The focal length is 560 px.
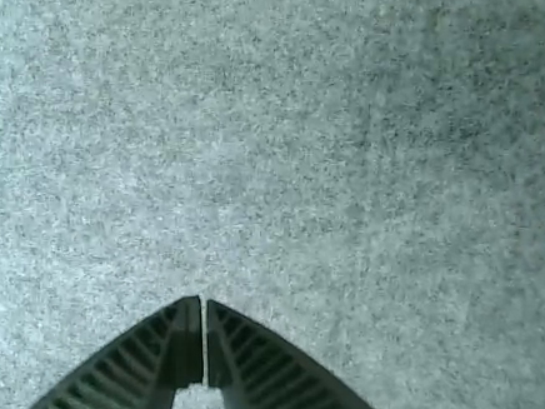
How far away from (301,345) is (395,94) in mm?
122

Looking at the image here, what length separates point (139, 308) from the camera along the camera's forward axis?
277 millimetres

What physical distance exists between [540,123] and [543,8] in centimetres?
4.6

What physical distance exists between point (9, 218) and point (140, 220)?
0.071 metres

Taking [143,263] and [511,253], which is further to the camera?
[143,263]

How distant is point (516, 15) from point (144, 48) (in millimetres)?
162

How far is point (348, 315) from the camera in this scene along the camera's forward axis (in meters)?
0.262

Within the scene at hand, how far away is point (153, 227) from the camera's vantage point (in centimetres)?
27.1

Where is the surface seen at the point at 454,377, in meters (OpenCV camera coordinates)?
(0.080, 0.076, 0.256)

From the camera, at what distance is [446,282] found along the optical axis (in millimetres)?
254

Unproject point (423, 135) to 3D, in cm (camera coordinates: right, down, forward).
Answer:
(6.5, -3.0, 25.1)

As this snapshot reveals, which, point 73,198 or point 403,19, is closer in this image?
point 403,19

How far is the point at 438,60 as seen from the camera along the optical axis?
9.73 inches

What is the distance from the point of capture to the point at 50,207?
278 mm

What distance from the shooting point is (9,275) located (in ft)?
0.934

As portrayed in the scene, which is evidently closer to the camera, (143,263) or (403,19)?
(403,19)

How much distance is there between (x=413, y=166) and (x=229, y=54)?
3.80 inches

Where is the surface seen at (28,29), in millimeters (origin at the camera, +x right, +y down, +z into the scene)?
(-120, -86, 272)

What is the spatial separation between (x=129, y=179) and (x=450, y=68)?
153 mm

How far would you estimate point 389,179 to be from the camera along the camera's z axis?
0.254 m

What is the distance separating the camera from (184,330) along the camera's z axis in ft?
0.395
